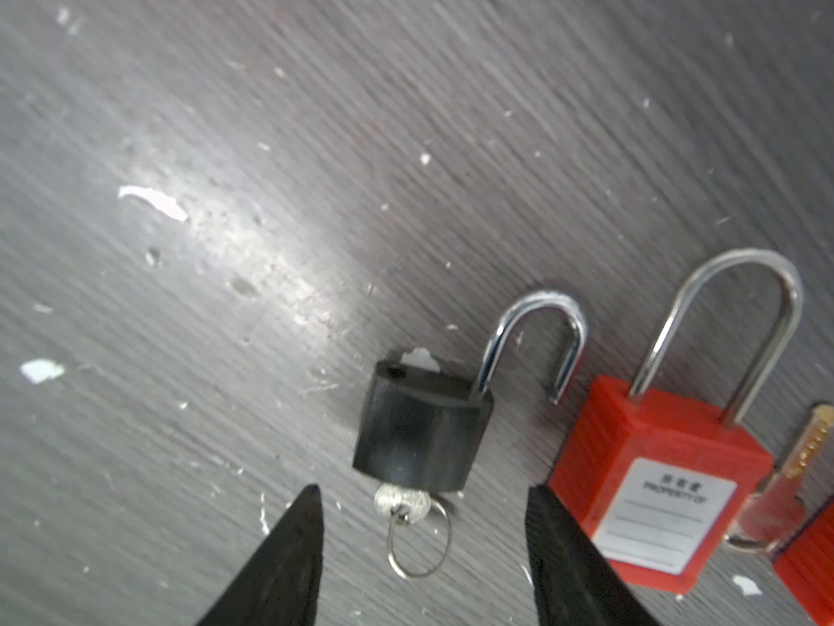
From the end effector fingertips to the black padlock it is 1.8 cm.
